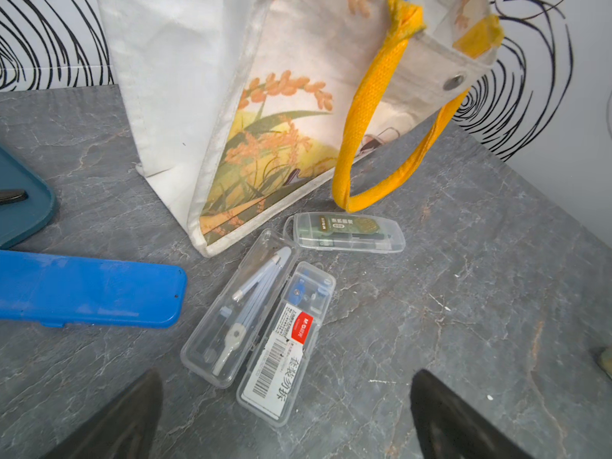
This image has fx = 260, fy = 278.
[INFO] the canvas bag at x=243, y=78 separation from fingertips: 154 millimeters
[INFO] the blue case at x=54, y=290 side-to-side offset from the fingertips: left 181 millimeters
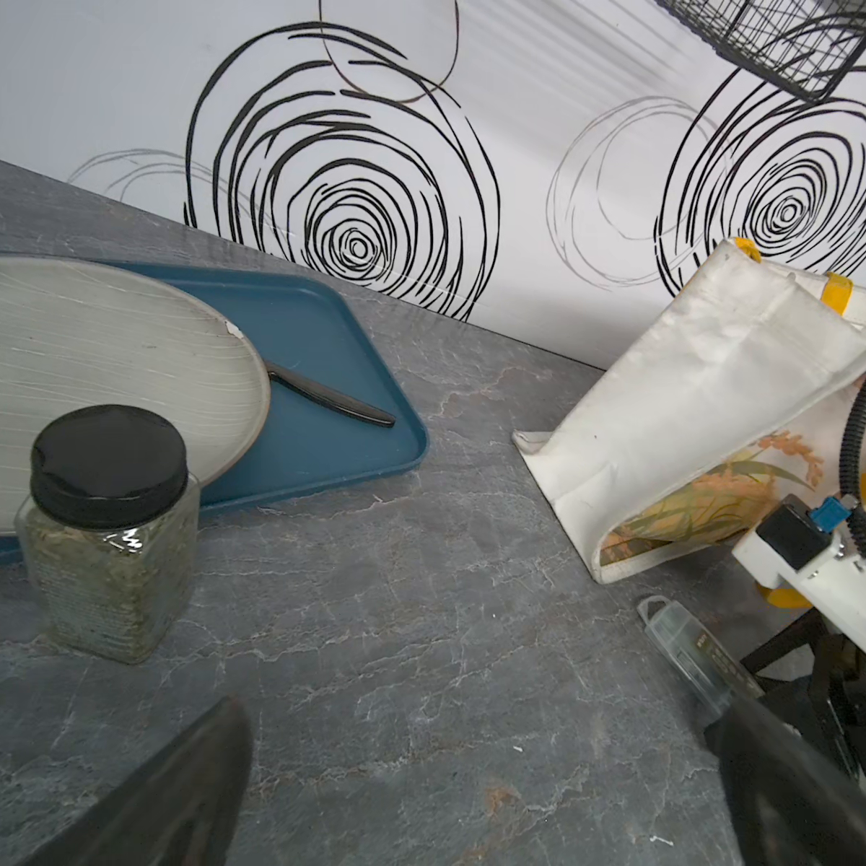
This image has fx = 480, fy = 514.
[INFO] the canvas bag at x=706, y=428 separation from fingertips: 277 millimeters
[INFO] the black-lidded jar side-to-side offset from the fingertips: left 121 millimeters
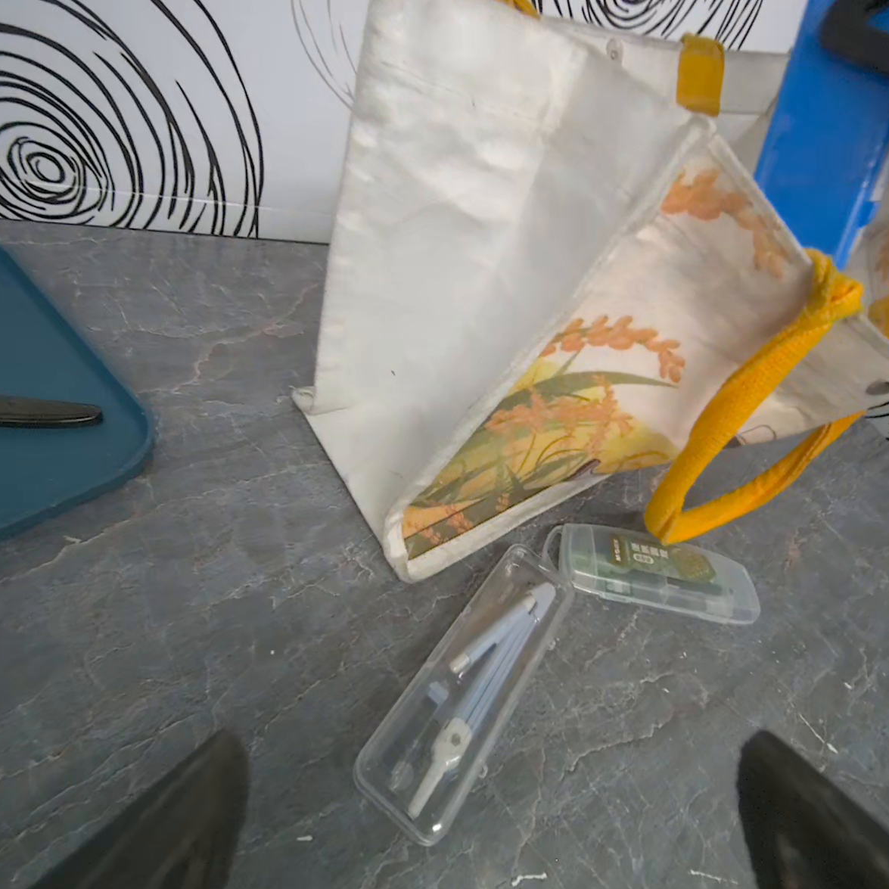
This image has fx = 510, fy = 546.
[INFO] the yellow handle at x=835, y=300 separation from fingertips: 177 millimeters
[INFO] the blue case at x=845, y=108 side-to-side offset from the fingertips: right 146 millimeters
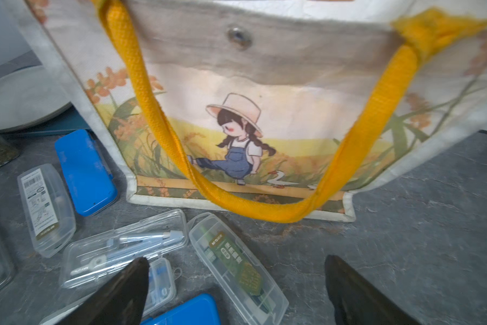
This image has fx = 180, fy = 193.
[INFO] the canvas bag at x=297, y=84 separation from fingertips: 114 millimeters
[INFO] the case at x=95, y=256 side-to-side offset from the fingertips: left 168 millimeters
